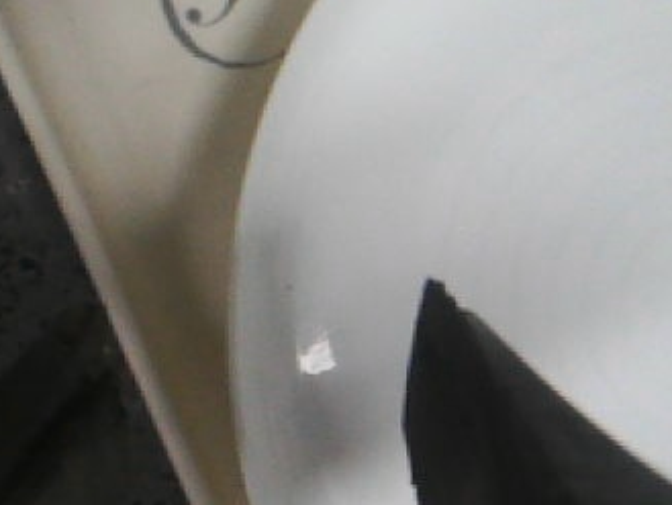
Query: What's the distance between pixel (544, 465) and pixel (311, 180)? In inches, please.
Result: Approx. 3.1 inches.
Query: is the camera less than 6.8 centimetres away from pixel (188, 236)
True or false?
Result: False.
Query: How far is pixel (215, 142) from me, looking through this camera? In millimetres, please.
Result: Approx. 158 millimetres.
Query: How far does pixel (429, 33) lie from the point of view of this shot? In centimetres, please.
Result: Approx. 16.6 centimetres.
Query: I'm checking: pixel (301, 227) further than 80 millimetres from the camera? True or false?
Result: True.
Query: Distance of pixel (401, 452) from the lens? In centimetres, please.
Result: Approx. 16.7 centimetres.
